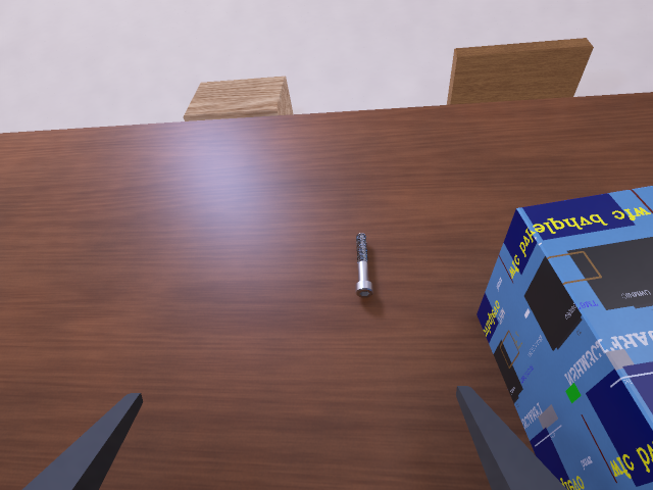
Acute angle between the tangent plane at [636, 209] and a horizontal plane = 0°
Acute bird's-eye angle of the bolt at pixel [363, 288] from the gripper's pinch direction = 89°
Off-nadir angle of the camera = 40°
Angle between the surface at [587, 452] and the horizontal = 90°
